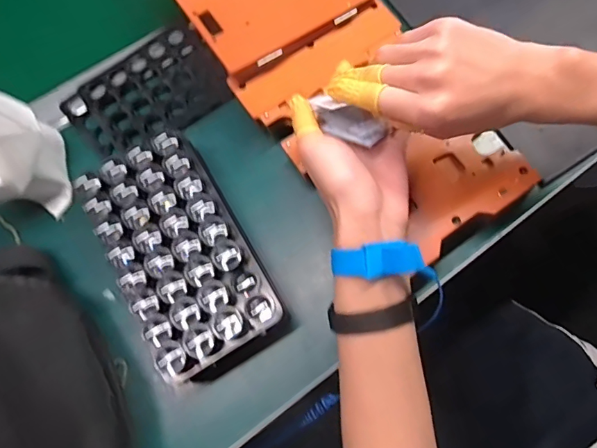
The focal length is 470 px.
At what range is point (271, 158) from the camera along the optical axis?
0.480 meters

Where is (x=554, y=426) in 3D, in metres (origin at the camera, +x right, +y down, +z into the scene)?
(0.278, 0.221, 0.472)

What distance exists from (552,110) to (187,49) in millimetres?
369

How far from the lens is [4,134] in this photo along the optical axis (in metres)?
0.423

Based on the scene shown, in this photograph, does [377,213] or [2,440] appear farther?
[2,440]

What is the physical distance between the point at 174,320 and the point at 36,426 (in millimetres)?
130

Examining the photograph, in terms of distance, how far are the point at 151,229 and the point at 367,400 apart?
0.218 meters

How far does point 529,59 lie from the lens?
29.4 centimetres

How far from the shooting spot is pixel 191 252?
1.294ft

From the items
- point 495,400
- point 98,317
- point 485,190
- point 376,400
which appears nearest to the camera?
point 376,400

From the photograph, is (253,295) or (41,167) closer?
(253,295)

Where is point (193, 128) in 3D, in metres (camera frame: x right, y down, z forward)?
(-0.100, -0.095, 0.490)

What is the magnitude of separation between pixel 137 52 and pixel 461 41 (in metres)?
0.353

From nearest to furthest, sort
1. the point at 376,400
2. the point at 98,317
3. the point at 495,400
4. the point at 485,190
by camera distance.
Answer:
1. the point at 376,400
2. the point at 485,190
3. the point at 98,317
4. the point at 495,400

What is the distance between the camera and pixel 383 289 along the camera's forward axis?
1.037 feet

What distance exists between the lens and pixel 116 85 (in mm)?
504

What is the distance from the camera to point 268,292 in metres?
0.386

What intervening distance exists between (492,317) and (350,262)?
1.058 ft

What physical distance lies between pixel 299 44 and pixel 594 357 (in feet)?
1.581

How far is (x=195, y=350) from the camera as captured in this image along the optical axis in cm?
37.5

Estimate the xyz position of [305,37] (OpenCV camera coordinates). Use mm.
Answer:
(9, -176, 444)

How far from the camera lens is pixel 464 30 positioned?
0.293 m

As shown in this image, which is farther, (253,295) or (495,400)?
(495,400)
